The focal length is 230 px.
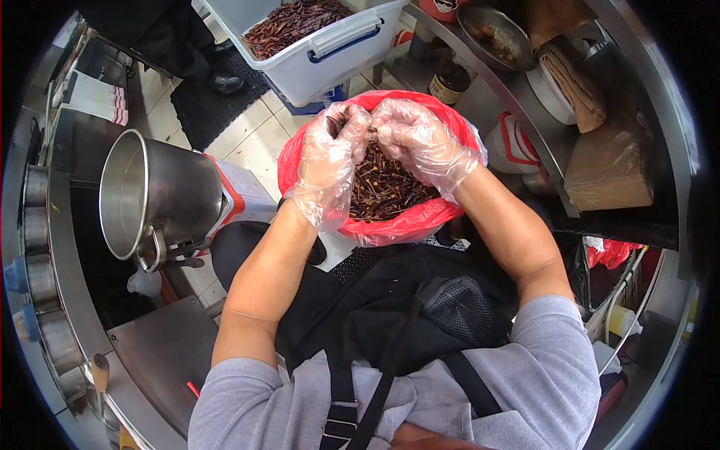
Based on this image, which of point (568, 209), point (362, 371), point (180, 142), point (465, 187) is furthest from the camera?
point (180, 142)

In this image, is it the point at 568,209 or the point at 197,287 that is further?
the point at 197,287

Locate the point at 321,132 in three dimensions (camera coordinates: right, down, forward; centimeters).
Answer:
(-4.0, -11.2, 25.3)

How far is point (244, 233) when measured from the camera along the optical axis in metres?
0.39

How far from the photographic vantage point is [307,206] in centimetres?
26.2

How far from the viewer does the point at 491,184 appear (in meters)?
0.26

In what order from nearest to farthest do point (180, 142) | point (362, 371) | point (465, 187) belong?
point (362, 371) → point (465, 187) → point (180, 142)

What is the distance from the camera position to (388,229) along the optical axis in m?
0.36

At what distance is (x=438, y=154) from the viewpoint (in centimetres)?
24.9

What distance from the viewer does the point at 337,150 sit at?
245 millimetres

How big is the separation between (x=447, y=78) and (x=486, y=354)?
638mm

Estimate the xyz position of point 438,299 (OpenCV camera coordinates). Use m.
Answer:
(0.116, 0.100, 0.294)

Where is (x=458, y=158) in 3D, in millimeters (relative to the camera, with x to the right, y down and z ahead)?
(129, -87, 257)

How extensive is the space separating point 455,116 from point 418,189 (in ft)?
0.46

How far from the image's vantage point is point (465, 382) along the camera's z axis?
0.17 meters

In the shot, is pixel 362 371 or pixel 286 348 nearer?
pixel 362 371

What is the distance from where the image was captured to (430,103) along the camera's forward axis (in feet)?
1.00

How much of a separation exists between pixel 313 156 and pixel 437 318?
11.51 inches

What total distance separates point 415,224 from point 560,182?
0.33 meters

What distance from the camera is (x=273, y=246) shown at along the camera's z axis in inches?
11.13

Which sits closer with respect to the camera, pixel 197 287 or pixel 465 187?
pixel 465 187

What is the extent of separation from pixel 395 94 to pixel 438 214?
0.663 feet

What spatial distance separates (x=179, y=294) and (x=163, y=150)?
0.90m
